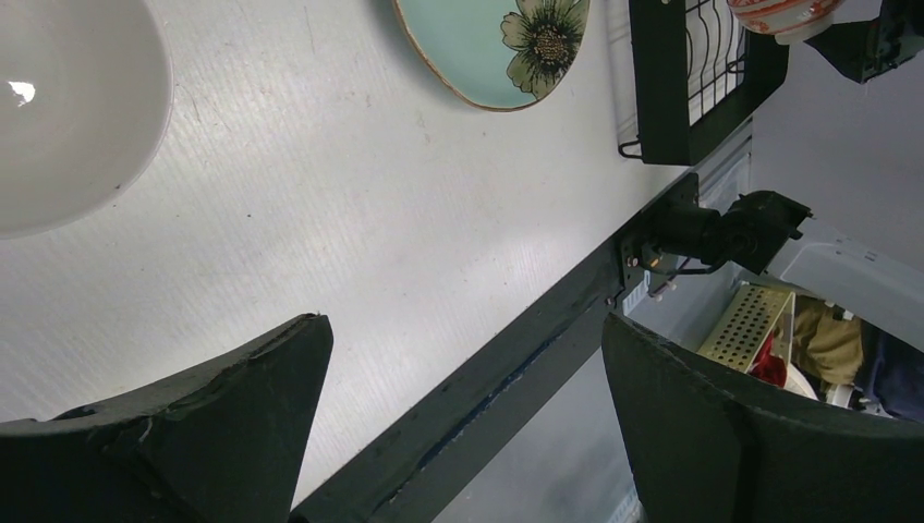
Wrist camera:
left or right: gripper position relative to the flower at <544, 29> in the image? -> left
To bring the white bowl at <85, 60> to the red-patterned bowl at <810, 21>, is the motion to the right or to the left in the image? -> right
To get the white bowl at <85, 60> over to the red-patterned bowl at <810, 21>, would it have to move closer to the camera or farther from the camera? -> farther
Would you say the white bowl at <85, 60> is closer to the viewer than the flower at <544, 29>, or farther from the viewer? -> closer
